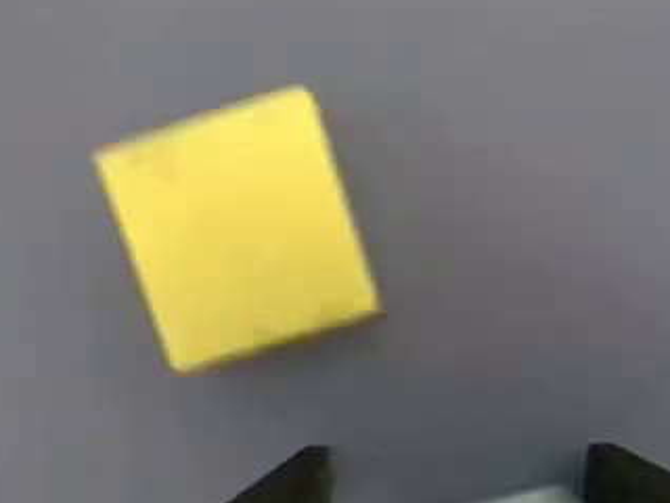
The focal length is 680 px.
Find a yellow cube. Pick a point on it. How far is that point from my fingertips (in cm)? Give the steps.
Where the fingertips would meet: pixel (454, 470), depth ~ 10.9 cm
Yellow cube: pixel (241, 229), depth ~ 9.1 cm
Forward = object depth - fingertip depth = 9.1 - 10.9 = -1.8 cm
Right of the fingertips ~ -3.0 cm
Down from the fingertips ~ -3.5 cm
Straight-line distance = sqrt(forward**2 + right**2 + down**2) = sqrt((-1.8)**2 + (-3.0)**2 + (-3.5)**2) = 4.9 cm
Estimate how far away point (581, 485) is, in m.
0.112
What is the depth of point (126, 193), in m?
0.091
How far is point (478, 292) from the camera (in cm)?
10.6
